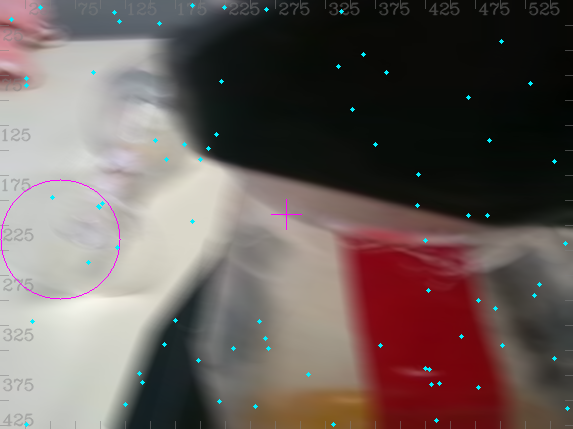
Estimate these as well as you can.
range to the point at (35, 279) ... 28.4 centimetres
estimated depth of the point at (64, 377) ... 23.2 centimetres
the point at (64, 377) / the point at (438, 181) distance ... 21.9 centimetres
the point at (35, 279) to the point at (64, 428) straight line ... 10.1 centimetres
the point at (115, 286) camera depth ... 26.8 centimetres
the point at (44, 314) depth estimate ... 26.3 centimetres
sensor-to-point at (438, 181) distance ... 6.7 centimetres
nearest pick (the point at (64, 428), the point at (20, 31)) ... the point at (64, 428)
